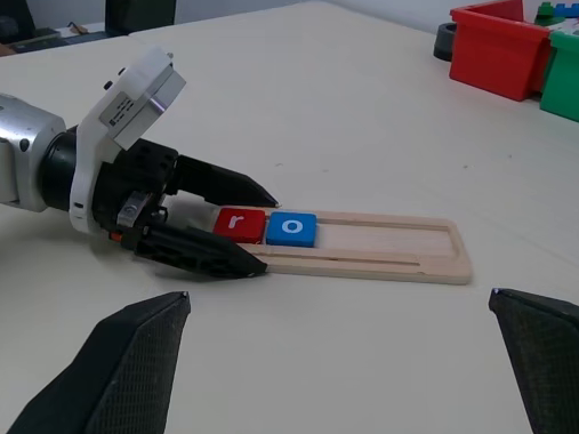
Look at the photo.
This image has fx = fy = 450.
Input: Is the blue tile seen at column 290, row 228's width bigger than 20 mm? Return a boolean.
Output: True
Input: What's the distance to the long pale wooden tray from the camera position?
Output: 329 mm
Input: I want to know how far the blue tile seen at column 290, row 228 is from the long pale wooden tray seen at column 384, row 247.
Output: 69 mm
